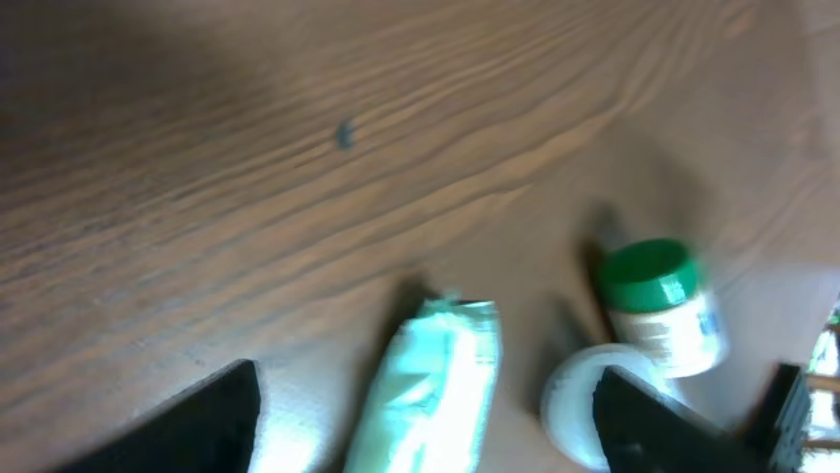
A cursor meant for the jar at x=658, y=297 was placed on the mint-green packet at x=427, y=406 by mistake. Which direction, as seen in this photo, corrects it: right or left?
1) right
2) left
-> 1
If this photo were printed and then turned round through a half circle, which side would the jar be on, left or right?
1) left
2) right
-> 1
